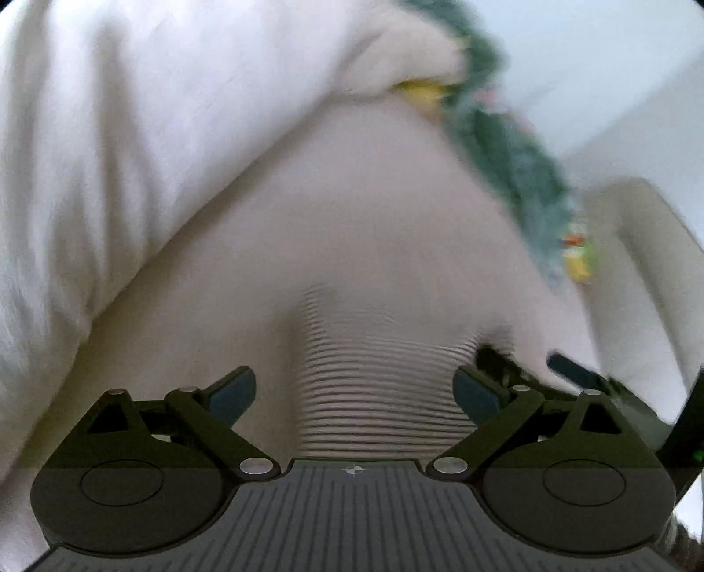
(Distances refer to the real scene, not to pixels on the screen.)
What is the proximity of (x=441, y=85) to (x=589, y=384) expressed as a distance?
30.96 inches

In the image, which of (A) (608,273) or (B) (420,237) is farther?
(A) (608,273)

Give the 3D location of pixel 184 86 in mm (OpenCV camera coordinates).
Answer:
(-93, -110, 134)

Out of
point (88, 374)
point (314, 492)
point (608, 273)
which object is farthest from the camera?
point (608, 273)

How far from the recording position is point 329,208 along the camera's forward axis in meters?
0.298

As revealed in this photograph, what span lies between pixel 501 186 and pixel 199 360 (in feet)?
2.426

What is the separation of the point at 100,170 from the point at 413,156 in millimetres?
480

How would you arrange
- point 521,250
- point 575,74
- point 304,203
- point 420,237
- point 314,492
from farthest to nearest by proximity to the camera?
point 575,74
point 521,250
point 420,237
point 304,203
point 314,492

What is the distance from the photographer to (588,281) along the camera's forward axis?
980 millimetres

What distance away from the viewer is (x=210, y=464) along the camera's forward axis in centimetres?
5.8

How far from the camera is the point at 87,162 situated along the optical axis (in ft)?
0.316

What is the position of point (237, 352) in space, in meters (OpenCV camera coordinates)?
(-0.070, 0.034, 0.182)

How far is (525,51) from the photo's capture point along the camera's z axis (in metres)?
1.317

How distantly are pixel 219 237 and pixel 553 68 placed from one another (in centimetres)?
206.0

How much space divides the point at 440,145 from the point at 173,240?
61.6 cm

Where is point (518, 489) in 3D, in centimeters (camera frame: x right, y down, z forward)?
(3.1, 3.7, 5.0)

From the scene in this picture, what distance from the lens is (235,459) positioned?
6.2 centimetres

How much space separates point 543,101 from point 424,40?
1.453 meters

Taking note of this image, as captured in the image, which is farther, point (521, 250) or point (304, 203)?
point (521, 250)

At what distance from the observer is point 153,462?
54mm

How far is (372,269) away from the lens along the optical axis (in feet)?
0.967

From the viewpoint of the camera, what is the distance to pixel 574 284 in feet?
3.131

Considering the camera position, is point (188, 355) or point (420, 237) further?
point (420, 237)
